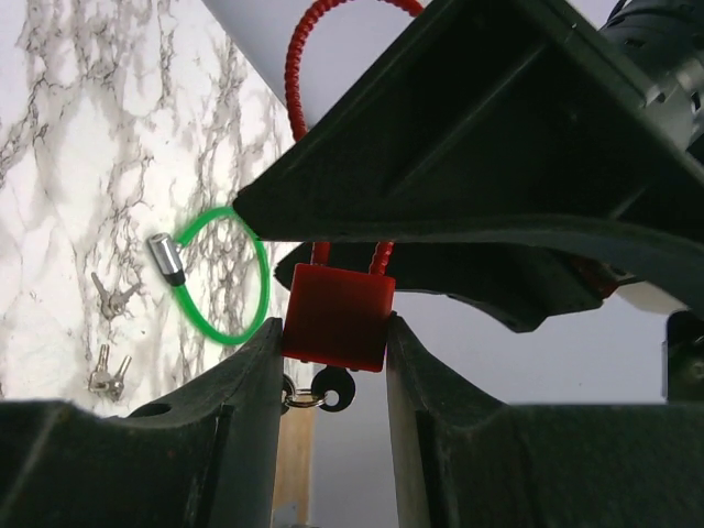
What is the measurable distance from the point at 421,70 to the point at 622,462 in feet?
0.32

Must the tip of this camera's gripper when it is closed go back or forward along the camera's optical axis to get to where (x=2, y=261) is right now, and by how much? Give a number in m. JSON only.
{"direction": "forward", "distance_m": 0.157}

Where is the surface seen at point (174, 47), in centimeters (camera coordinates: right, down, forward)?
(-21.1, -25.6, 50.1)

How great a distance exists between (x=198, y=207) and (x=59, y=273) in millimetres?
205

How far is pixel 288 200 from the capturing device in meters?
0.10

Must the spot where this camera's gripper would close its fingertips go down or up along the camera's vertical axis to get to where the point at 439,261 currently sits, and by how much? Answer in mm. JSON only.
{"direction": "up", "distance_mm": 22}

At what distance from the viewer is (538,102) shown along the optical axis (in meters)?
0.10

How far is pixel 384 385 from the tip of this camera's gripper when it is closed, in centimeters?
72.8

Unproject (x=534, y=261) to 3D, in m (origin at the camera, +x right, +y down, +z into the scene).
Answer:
(0.074, -0.002, 0.177)

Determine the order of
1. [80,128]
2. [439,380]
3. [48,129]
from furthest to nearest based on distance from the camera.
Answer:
[80,128] → [48,129] → [439,380]

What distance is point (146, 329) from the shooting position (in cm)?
43.8

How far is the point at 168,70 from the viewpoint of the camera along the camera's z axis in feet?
1.61

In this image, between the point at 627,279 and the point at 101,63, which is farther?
the point at 101,63

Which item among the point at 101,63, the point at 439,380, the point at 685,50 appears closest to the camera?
the point at 439,380

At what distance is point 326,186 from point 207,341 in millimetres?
481

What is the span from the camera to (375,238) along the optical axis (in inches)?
4.05

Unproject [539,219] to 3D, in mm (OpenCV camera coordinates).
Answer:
(41, -10, 96)

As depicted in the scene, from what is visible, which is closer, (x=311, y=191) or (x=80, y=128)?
(x=311, y=191)

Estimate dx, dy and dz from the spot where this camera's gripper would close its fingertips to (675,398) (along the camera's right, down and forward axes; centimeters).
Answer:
(12.4, 2.9, 0.8)

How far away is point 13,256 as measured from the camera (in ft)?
1.03

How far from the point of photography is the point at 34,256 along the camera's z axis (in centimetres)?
32.9

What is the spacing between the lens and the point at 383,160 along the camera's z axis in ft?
0.34

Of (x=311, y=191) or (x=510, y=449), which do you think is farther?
(x=311, y=191)

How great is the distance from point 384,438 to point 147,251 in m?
0.58

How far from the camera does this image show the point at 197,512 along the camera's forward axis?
64 mm

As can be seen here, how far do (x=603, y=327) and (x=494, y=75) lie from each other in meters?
0.77

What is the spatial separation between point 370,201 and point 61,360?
35.5 cm
